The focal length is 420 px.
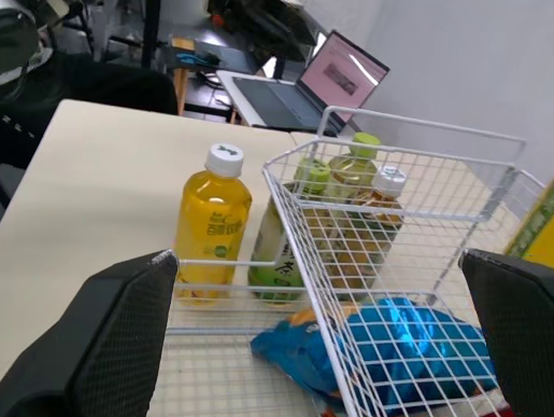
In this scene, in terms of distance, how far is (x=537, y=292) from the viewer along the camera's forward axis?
0.236 ft

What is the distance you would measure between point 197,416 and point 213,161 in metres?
0.192

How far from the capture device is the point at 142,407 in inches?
3.06

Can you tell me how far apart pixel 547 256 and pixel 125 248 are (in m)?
0.369

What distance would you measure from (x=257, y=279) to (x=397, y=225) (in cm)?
14.0

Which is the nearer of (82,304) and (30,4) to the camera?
(82,304)

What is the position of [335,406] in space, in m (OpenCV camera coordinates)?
(0.042, 0.143, 0.298)

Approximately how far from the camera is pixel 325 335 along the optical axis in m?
0.178

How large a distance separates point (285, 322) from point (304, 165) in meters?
0.123

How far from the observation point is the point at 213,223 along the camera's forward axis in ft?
1.132

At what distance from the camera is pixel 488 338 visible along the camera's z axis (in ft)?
0.296

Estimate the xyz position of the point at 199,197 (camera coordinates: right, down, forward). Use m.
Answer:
(-0.062, -0.009, 0.342)

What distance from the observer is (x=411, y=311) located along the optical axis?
0.962 feet

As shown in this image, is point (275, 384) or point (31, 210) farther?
point (31, 210)

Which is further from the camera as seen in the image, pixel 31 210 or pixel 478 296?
pixel 31 210

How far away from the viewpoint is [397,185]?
373 millimetres

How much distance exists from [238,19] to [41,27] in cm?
16.3

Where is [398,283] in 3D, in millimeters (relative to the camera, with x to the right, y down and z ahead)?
(140, 86, 478)

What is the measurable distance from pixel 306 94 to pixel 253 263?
101.3cm

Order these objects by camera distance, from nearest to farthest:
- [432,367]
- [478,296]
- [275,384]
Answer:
[478,296]
[432,367]
[275,384]

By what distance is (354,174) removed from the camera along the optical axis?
1.311ft

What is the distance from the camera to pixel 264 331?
354 mm

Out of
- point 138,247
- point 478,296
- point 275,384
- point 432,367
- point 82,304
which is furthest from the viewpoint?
point 138,247
